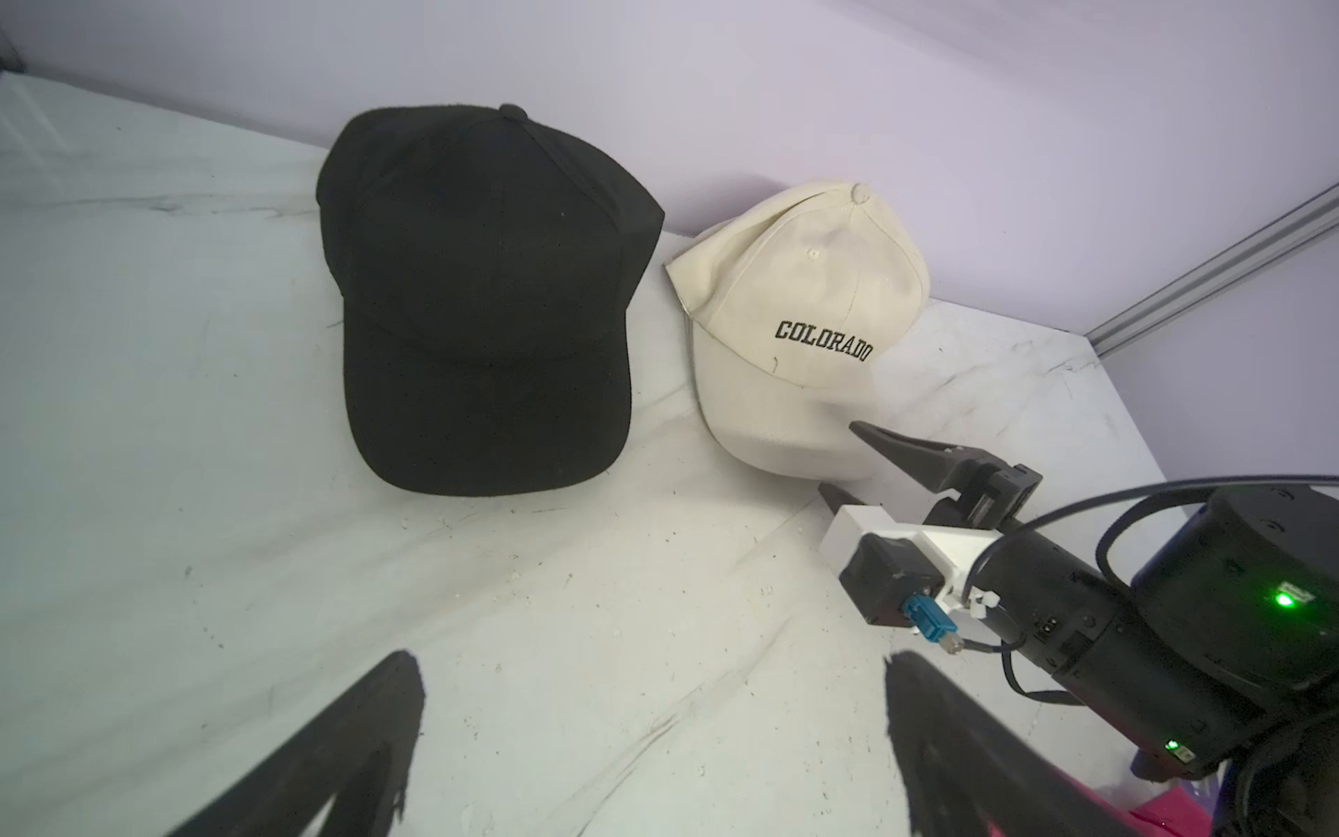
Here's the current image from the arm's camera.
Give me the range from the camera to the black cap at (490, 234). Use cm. 25.3 centimetres
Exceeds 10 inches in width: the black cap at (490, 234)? Nope
